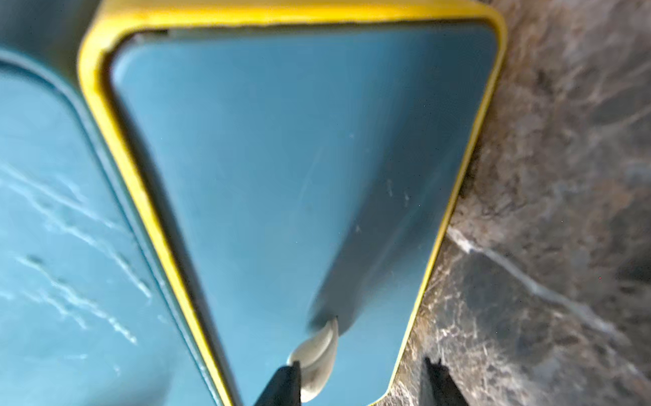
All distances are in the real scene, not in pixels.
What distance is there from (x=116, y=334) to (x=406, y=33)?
7.9 centimetres

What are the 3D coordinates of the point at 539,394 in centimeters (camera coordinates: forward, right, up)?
(8.4, 5.5, -4.6)

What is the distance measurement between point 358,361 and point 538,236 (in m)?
0.083

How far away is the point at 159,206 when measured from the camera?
0.188ft

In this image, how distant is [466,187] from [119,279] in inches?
3.29

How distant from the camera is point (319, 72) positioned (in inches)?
2.06

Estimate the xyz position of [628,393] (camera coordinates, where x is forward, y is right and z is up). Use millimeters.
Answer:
(62, 59, -34)

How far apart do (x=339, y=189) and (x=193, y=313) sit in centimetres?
3.9

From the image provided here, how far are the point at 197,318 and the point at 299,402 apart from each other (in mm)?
38

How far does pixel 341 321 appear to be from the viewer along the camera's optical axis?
0.103 meters

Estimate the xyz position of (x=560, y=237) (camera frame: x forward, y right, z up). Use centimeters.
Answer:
(6.8, 5.0, -0.7)

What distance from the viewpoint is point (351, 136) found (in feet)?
0.203

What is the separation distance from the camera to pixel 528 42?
6.4 centimetres

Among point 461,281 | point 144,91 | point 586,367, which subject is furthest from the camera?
point 461,281

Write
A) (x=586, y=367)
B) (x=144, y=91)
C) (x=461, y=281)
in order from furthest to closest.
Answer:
(x=461, y=281)
(x=586, y=367)
(x=144, y=91)

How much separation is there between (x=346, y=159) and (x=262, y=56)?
2.4cm

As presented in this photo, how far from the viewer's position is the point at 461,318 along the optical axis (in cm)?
11.1

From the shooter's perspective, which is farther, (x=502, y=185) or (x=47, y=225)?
(x=502, y=185)

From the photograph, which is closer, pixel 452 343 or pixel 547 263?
pixel 547 263

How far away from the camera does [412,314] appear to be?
12.6cm

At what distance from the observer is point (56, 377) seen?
8.0cm

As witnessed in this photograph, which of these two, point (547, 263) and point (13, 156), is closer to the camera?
point (13, 156)

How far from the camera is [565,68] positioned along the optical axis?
0.191ft
